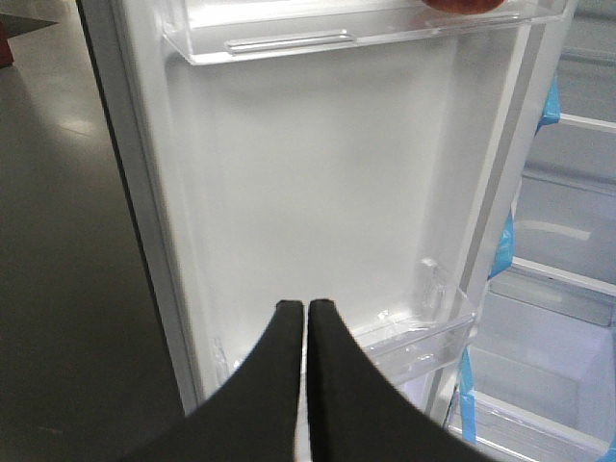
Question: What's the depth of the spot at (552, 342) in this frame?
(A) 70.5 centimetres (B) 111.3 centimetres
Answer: (B) 111.3 centimetres

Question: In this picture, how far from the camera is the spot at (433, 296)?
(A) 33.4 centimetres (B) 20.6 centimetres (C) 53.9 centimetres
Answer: (C) 53.9 centimetres

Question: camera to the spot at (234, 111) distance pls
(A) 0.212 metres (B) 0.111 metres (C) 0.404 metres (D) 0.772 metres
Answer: (C) 0.404 metres

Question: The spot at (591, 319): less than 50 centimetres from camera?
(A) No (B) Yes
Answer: (A) No

